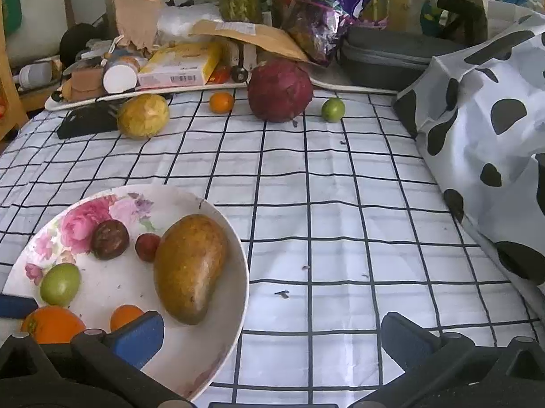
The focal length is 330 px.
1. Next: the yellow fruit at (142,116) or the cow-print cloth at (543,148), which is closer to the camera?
the cow-print cloth
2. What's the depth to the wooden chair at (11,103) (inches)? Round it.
26 in
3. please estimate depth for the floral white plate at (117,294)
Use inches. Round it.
9 in
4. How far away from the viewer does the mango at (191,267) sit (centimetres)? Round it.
20 cm
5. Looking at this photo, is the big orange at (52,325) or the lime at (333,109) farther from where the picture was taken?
the lime
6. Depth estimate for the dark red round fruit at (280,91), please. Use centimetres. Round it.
33 cm
